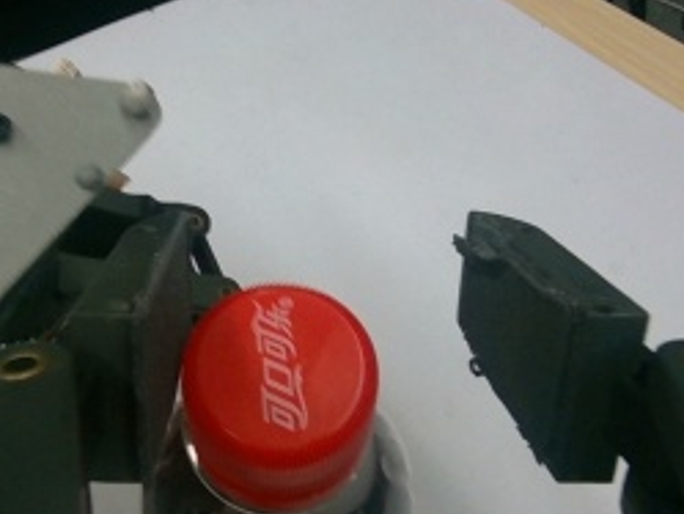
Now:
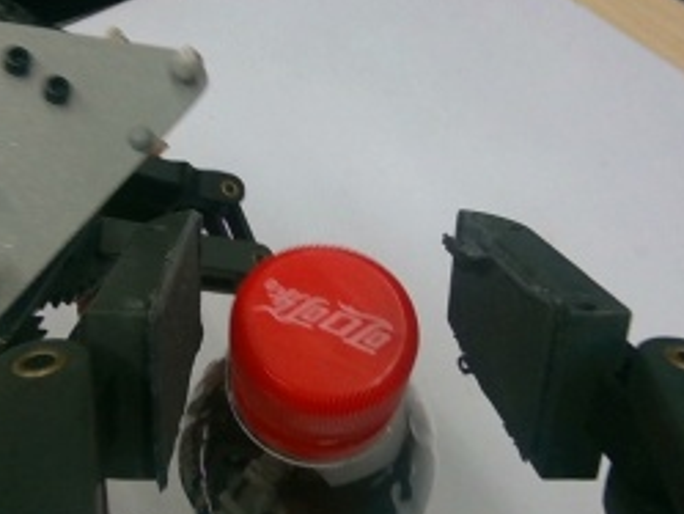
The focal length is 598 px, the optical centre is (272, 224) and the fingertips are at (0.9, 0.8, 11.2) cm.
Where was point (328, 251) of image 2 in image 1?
[288, 289]
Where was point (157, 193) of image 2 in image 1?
[117, 227]
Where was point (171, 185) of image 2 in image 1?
[128, 212]
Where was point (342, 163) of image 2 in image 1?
[314, 187]
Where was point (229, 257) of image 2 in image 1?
[196, 291]
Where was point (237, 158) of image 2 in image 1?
[208, 184]
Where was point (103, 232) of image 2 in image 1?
[60, 267]
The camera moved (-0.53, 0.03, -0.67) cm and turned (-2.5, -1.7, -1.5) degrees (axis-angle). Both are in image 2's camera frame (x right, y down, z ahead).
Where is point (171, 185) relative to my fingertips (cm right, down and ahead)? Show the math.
Match in image 1: (128, 212)
Lens distortion: small
Without the rotation = (128, 212) rotated by (2.5, 1.7, 1.5) degrees = (147, 183)
Shift in x = 147 - 171 = -24 px
Pixels from centre = 147 - 272 = -125 px
Depth = (focal length * move right - pixels from centre * move ahead) / shift = (598 * (-0.53) - (-125) * (-0.67)) / (-24) = (-316.94 - 83.75) / (-24) = -400.69 / (-24) = 16.7 cm
Right of the camera = (x - centre x) * depth / focal length = (171 - 272) * 16.7 / 598 = -2.8 cm
Down from the camera = (y - centre y) * depth / focal length = (185 - 224) * 16.7 / 598 = -1.1 cm
Offset = (right, down, depth) - fingertips = (-2.8, -1.1, 16.7) - (0.9, 0.8, 11.2) = (-3.7, -1.9, 5.5) cm
If I closed now, would that point be between the fingertips? no
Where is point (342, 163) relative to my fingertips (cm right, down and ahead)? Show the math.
Match in image 1: (314, 187)
Lens distortion: small
Without the rotation = (314, 187) rotated by (2.5, 1.7, 1.5) degrees = (333, 162)
Shift in x = 333 - 342 = -9 px, too small to triangulate
Estimated depth ≈ 36.0 cm
Right of the camera = (x - centre x) * depth / focal length = (342 - 272) * 36.0 / 598 = 4.2 cm
Down from the camera = (y - centre y) * depth / focal length = (163 - 224) * 36.0 / 598 = -3.7 cm
Offset = (right, down, depth) - fingertips = (4.2, -3.7, 36.0) - (0.9, 0.8, 11.2) = (3.3, -4.5, 24.8) cm
If I closed now, would that point be between the fingertips? no
